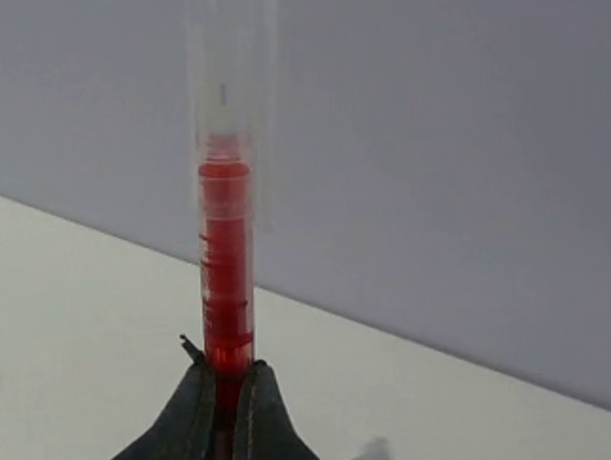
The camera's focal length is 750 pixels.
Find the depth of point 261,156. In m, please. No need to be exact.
The range from the camera to point 261,156 is 0.44 m.
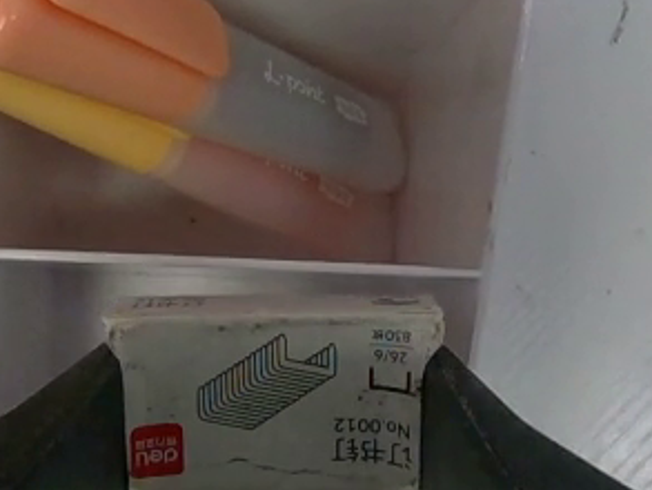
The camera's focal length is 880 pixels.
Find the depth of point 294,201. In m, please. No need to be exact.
The range from the camera to point 294,201 is 0.19 m.
